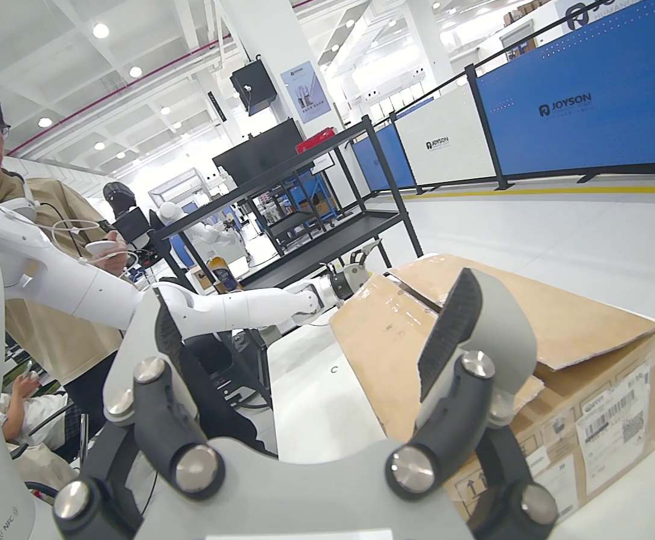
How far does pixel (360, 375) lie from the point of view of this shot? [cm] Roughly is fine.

35 centimeters

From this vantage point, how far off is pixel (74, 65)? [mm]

3876 millimeters

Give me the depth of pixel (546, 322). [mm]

272 millimeters

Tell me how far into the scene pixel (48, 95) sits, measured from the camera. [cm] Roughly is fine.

394 centimeters

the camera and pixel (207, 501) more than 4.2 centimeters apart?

yep

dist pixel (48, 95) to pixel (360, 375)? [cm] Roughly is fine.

624 centimeters

